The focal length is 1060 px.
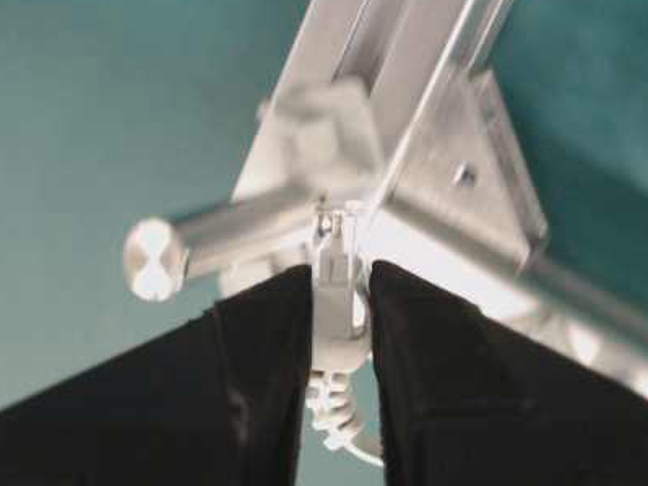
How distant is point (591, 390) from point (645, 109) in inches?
5.00

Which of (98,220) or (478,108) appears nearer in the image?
(478,108)

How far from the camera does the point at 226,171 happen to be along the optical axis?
0.256 m

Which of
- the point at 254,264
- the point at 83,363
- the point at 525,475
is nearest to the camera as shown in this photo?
the point at 525,475

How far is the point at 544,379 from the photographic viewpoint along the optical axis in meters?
0.098

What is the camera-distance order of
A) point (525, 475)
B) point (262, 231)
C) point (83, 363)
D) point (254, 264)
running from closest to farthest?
point (525, 475)
point (262, 231)
point (254, 264)
point (83, 363)

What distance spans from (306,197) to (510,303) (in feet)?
0.144

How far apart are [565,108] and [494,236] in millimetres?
35

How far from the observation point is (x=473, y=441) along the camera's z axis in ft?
0.276

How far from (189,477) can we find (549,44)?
15.9 centimetres

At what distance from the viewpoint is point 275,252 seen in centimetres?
20.4

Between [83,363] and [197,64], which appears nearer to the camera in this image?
[197,64]

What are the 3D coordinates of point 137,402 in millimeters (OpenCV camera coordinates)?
(-16, 14, 92)

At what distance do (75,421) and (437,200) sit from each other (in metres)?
0.125

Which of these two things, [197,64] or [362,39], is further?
[197,64]

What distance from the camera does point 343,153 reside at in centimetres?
19.9

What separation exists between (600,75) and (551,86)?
0.033 feet

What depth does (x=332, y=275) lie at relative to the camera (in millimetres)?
158

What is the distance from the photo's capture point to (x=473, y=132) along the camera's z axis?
19.8 cm

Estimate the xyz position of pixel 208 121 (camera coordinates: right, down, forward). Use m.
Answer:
(-0.028, -0.029, 0.256)

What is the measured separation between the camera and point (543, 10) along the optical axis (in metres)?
0.215

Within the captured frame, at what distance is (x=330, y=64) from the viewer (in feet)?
0.661

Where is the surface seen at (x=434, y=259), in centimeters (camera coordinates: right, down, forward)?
(2.1, 0.3, 20.2)
